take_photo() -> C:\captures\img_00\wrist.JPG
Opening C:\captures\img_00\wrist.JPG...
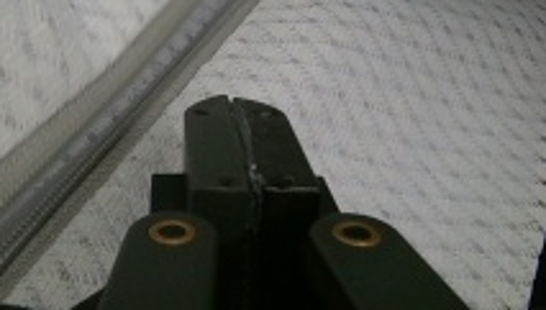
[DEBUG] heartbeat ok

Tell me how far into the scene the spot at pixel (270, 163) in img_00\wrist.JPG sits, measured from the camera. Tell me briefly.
About 85 mm from the camera.
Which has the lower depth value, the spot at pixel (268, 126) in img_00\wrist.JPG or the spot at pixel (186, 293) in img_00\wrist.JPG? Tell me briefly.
The spot at pixel (186, 293) in img_00\wrist.JPG is in front.
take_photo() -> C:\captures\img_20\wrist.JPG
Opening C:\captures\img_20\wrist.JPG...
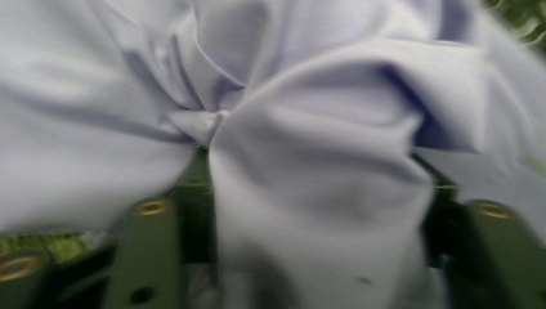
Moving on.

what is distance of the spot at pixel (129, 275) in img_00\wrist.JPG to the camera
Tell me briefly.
62 mm or so.
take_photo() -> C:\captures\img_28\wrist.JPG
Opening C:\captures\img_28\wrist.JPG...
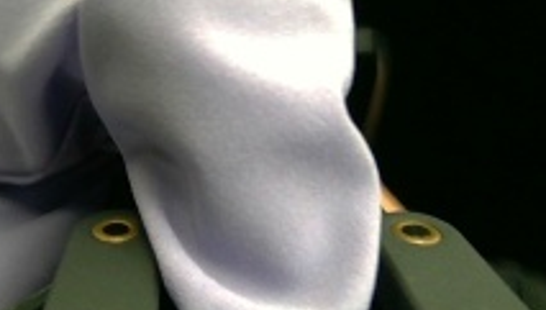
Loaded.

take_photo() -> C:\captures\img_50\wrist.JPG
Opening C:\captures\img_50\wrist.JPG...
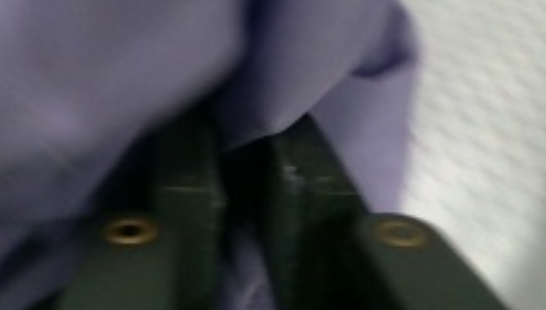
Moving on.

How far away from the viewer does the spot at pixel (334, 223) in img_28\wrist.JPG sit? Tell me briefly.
Depth: 70 mm.
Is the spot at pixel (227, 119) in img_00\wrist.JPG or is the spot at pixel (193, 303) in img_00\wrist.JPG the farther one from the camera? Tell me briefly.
Looks like the spot at pixel (227, 119) in img_00\wrist.JPG.
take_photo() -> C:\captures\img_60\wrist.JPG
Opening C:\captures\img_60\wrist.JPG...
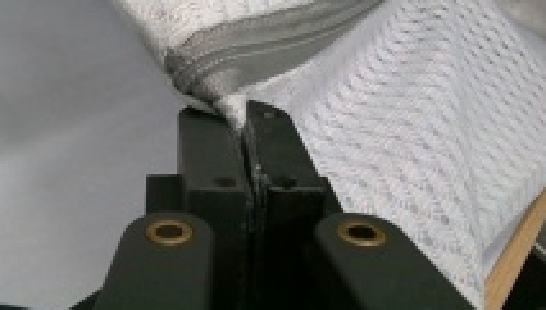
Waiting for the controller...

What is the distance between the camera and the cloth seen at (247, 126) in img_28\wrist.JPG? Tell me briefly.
The depth is 68 mm.
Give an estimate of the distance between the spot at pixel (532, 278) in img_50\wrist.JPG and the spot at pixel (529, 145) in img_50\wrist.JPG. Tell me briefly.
They're about 31 mm apart.
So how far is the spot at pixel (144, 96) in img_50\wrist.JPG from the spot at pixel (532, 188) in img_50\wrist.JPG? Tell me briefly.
That's roughly 86 mm.
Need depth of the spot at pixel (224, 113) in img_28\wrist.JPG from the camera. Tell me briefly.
Depth: 67 mm.
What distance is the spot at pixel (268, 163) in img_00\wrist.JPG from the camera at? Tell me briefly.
85 mm, roughly.
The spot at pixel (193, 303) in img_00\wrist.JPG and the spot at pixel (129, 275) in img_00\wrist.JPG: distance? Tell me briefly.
It's about 8 mm.
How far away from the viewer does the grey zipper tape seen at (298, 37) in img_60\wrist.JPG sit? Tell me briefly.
I'd estimate 152 mm.
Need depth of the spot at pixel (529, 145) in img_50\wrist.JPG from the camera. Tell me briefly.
Estimated at 133 mm.
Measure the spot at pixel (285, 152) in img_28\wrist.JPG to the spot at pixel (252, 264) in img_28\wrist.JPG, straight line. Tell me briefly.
My estimate is 14 mm.
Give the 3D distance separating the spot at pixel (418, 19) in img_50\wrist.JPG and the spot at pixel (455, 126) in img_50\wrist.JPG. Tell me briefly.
I'd say 29 mm.
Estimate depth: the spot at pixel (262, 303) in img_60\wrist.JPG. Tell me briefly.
Roughly 87 mm from the viewpoint.
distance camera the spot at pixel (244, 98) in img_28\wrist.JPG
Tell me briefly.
About 68 mm.
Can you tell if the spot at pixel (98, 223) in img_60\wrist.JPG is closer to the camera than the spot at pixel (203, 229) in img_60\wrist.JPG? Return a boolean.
False
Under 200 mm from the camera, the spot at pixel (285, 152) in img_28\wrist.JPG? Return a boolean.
True
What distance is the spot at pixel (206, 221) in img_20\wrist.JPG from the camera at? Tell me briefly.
84 mm, roughly.
